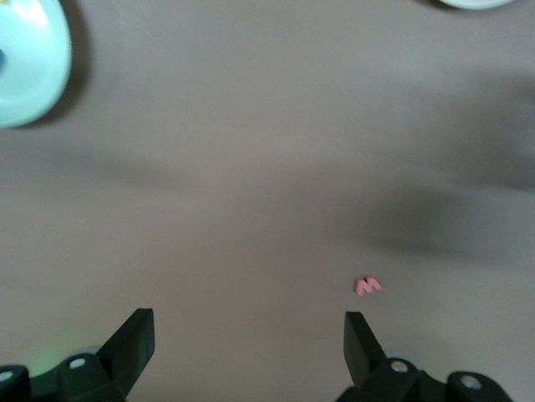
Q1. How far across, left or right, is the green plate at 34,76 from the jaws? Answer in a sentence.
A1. The off-center distance of the green plate at 34,76 from the gripper centerline is 26.2 cm to the left.

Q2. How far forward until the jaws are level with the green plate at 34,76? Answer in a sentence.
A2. Along the gripper's pointing direction, the green plate at 34,76 lies ahead of the fingertips by 22.4 cm.

